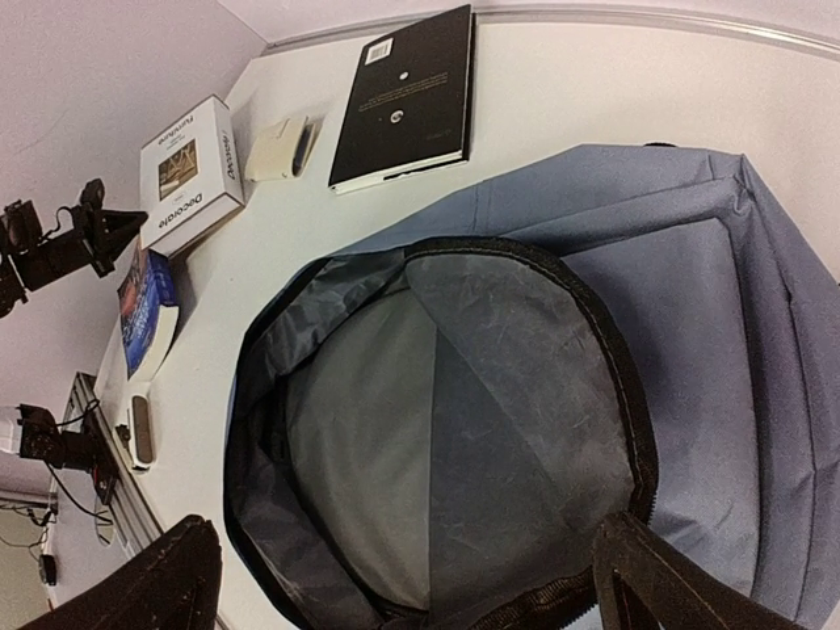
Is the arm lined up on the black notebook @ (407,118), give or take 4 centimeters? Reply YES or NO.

NO.

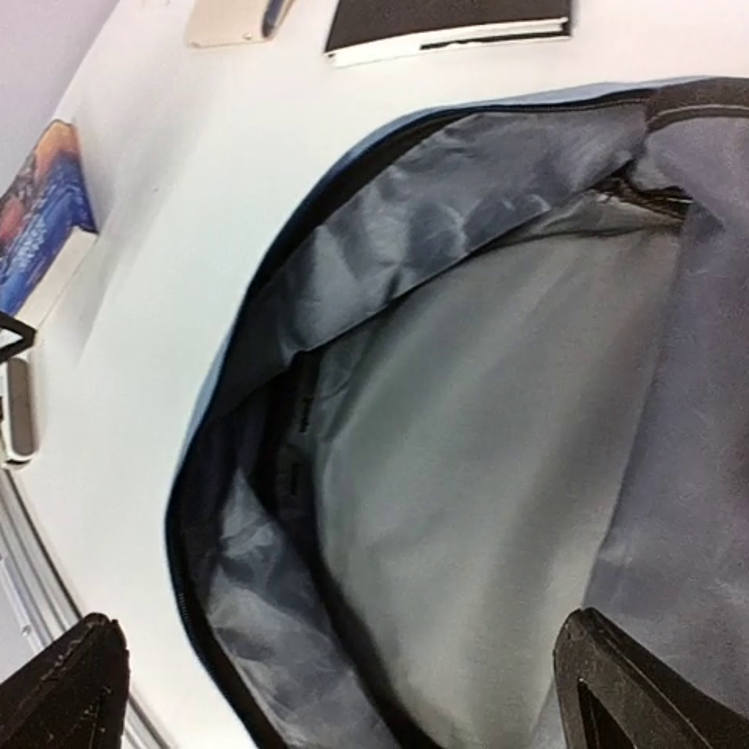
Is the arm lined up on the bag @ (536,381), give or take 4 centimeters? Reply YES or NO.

NO.

